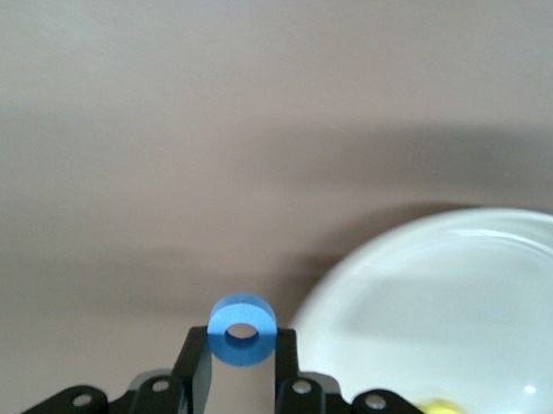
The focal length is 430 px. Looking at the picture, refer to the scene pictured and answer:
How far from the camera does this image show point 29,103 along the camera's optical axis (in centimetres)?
21.5

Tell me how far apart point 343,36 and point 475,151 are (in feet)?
0.28

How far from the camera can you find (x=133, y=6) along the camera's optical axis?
0.656ft

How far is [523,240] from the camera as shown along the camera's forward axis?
21.1 centimetres

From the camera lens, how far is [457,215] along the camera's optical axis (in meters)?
0.20

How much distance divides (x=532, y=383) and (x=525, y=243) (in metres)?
0.09

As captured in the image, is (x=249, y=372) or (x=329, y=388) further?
(x=249, y=372)

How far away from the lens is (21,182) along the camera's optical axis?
227 millimetres

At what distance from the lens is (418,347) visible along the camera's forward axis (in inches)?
9.31

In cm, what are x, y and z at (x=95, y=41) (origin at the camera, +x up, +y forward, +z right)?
(8.0, 20.5, -8.7)

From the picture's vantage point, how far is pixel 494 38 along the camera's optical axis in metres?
0.20

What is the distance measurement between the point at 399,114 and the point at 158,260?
147 mm

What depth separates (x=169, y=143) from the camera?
218 millimetres

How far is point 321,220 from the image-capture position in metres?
0.23

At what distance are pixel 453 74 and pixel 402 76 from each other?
0.92 inches

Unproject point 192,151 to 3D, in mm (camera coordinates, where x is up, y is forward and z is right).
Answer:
(28, 218, -42)

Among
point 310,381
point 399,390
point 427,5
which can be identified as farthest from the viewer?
point 399,390

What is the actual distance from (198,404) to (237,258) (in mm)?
103

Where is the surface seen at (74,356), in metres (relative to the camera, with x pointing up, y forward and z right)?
(-0.089, 0.256, -0.120)

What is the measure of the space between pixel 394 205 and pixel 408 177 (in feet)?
0.05

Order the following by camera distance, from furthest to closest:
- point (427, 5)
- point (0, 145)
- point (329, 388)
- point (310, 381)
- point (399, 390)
point (399, 390), point (0, 145), point (427, 5), point (329, 388), point (310, 381)

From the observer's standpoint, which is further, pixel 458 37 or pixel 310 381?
pixel 458 37
